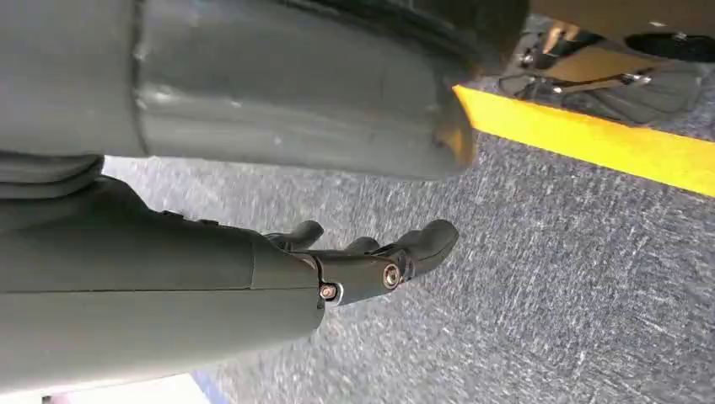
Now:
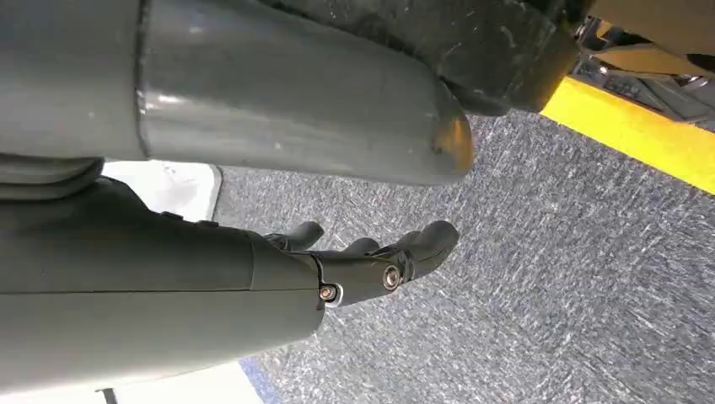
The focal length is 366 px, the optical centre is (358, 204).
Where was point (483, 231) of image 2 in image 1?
[476, 260]
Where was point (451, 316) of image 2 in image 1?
[459, 353]
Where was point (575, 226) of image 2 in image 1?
[564, 240]
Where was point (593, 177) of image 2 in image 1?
[570, 190]
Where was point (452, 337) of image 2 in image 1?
[464, 376]
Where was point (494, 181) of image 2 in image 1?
[478, 208]
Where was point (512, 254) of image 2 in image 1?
[509, 278]
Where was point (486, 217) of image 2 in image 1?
[476, 245]
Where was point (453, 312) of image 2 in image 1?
[460, 349]
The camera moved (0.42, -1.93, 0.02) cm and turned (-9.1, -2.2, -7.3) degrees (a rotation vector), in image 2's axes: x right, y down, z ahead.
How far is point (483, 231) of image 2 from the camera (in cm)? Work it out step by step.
Same point in image 1: (476, 260)
Lens distortion: small
Without the rotation = (476, 260) rotated by (9.1, 2.2, 7.3) degrees = (485, 217)
Parallax in y = 217 - 231 = -14 px
Pixels from centre = 217 - 204 = 13 px
Depth = (focal length · move down - pixels from centre · move ahead) / parallax = (366 · (-1.93) - 13 · 0.02) / (-14) = (-706.38 - 0.26) / (-14) = -706.64 / (-14) = 50.5 cm
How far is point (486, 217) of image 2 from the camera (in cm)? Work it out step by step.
Same point in image 1: (476, 245)
Lens distortion: small
Without the rotation = (476, 245) rotated by (9.1, 2.2, 7.3) degrees = (488, 203)
Parallax in y = 203 - 217 = -14 px
Pixels from centre = 203 - 204 = -1 px
Depth = (focal length · move down - pixels from centre · move ahead) / parallax = (366 · (-1.93) - (-1) · 0.02) / (-14) = (-706.38 - (-0.02)) / (-14) = -706.36 / (-14) = 50.5 cm
